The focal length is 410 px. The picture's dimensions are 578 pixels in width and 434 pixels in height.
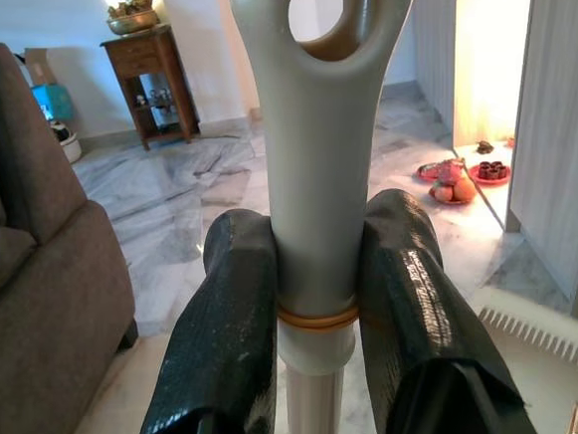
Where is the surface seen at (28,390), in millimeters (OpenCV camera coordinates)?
(-506, 337, 790)

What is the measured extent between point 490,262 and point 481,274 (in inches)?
2.50

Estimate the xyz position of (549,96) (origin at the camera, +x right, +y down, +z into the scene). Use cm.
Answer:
(59.2, -27.5, 91.4)

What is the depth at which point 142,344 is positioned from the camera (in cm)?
118.6

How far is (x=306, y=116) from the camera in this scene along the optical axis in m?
0.068

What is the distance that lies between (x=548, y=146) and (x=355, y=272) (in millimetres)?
1061

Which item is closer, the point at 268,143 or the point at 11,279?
the point at 268,143

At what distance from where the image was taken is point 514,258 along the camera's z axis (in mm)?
1187

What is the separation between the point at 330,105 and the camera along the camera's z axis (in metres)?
0.066

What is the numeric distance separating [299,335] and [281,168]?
44 mm

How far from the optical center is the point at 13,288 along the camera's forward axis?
2.543ft

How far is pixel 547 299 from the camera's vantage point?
3.423 feet

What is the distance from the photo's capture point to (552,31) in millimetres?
872

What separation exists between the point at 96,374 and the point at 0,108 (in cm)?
62.9

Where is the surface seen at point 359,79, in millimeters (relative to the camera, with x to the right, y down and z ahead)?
(11, -22, 65)

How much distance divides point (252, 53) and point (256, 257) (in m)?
0.038

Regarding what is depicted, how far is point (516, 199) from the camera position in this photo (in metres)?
1.188

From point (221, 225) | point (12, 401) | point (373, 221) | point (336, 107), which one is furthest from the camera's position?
point (12, 401)

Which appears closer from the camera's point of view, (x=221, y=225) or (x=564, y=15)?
(x=221, y=225)

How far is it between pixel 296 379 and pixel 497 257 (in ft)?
4.114

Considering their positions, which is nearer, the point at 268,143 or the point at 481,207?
the point at 268,143

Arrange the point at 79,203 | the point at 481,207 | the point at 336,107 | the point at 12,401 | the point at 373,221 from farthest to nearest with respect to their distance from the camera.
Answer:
the point at 481,207 > the point at 79,203 > the point at 12,401 > the point at 373,221 > the point at 336,107

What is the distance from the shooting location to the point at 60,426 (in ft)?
2.804
